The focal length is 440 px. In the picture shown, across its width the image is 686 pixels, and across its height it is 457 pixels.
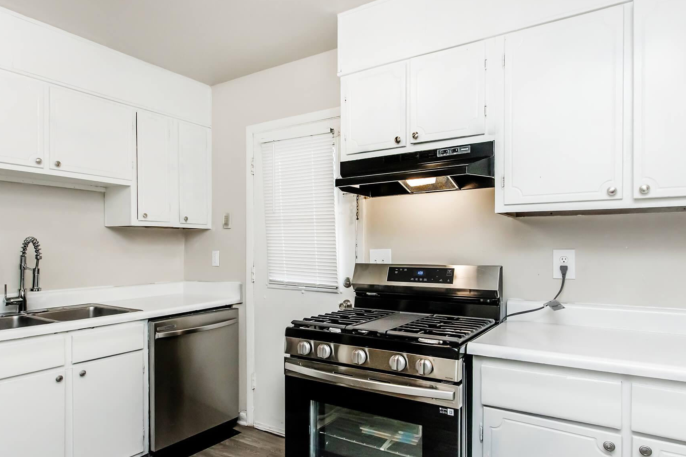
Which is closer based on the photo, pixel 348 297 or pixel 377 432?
pixel 377 432

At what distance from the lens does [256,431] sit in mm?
3138

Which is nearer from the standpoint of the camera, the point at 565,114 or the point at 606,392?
the point at 606,392

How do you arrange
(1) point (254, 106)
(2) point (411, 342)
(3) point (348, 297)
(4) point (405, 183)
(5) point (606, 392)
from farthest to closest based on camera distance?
(1) point (254, 106) → (3) point (348, 297) → (4) point (405, 183) → (2) point (411, 342) → (5) point (606, 392)

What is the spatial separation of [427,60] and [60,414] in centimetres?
256

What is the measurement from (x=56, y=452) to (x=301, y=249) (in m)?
1.74

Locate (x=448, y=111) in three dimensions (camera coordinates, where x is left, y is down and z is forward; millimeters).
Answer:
(-501, -552, 2143)

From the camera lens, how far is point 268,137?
3.22 m

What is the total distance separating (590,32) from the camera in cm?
183

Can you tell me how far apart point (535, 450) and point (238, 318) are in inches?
89.2

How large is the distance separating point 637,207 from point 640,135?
0.90ft

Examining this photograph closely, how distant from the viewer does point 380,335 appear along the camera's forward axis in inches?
70.8

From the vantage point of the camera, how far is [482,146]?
195 centimetres

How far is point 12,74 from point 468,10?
2.39 meters

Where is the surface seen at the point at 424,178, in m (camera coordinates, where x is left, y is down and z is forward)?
(-0.39, -0.24, 2.14)

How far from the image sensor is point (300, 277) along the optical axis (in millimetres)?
3018

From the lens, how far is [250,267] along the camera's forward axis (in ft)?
10.7

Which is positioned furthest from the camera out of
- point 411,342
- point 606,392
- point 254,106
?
point 254,106

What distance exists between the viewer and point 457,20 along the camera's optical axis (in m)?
2.14

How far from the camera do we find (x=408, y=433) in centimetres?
173

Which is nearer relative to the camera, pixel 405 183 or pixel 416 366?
pixel 416 366

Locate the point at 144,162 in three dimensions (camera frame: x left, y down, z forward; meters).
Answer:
(1.37, -0.45, 3.10)

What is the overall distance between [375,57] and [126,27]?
1.49 metres
